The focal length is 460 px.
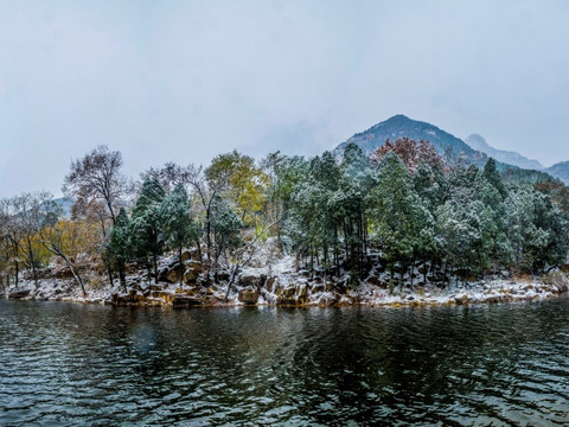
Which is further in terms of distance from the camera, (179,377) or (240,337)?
(240,337)

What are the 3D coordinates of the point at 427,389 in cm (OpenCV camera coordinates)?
(501, 619, 1594)

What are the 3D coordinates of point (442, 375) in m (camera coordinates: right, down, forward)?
(6.24, 6.39, 17.89)

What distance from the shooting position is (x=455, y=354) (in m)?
21.9

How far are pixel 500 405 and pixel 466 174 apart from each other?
219 feet

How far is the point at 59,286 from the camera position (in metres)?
76.7

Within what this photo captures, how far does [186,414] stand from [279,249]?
178 ft

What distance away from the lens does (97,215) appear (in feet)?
233

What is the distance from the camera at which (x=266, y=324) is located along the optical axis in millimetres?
35145

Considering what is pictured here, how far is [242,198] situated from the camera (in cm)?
6840

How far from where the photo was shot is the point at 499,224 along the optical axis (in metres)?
63.2

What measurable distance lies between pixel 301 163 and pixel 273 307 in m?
26.5

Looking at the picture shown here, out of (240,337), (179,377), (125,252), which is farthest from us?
(125,252)

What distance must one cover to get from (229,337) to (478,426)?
61.4 feet

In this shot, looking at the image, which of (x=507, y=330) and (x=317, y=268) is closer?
(x=507, y=330)

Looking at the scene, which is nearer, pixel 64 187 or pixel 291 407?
pixel 291 407

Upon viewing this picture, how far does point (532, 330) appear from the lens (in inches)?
1154

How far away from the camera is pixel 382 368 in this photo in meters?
19.3

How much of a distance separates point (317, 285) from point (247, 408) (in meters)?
40.6

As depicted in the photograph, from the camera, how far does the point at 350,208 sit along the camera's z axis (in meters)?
54.8

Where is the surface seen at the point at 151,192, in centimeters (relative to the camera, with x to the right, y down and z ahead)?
(-1802, -279, 6170)

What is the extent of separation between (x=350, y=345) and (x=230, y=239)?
36.6 meters

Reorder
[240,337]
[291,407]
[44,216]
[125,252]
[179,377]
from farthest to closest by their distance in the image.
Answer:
[44,216] > [125,252] > [240,337] > [179,377] > [291,407]
